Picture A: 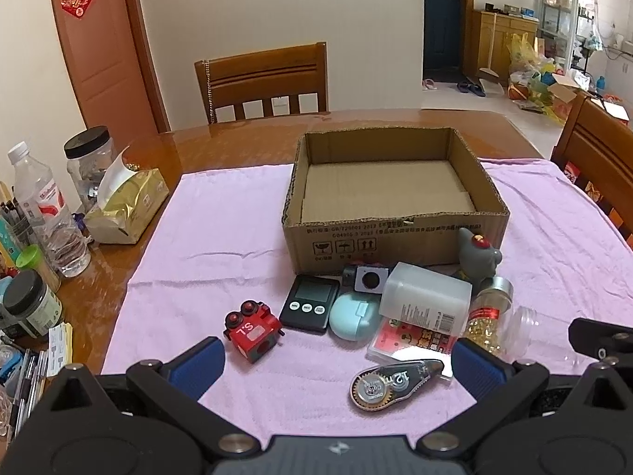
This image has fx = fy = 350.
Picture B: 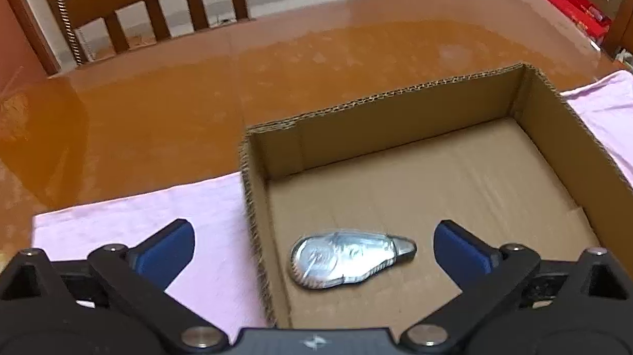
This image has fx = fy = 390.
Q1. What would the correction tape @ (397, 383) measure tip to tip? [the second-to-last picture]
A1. 8.8 cm.

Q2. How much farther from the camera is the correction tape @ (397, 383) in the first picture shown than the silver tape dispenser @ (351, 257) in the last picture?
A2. 4.5 cm.

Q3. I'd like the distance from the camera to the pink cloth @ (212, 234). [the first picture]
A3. 47.2 cm.

